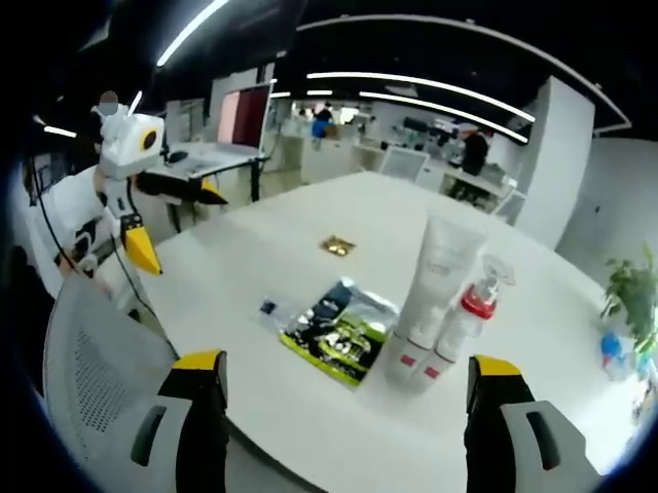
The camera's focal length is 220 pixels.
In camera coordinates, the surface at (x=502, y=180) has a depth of 2.81 m.
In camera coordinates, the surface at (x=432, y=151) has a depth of 3.47 m.
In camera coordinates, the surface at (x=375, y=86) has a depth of 3.70 m.
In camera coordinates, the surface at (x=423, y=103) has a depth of 3.50 m.
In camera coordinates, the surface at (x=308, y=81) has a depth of 3.80 m.
